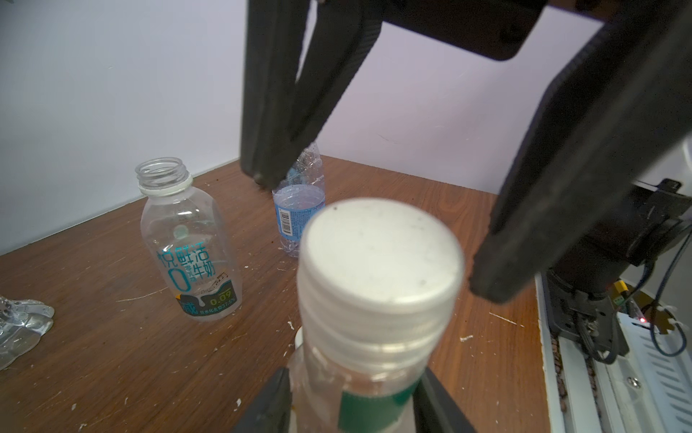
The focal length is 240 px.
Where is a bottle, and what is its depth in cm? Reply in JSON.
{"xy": [183, 232], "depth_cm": 21.8}
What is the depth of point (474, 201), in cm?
52.3
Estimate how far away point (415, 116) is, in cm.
57.2
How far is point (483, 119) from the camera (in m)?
0.517
